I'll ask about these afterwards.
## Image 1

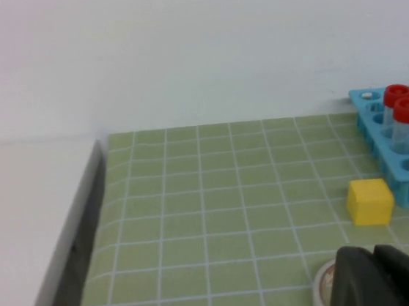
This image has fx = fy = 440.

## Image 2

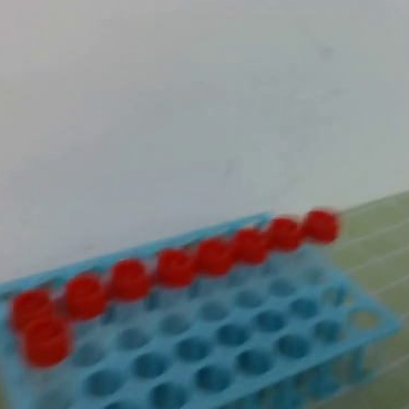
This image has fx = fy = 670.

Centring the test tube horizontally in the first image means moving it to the left.
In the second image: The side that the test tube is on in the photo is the left.
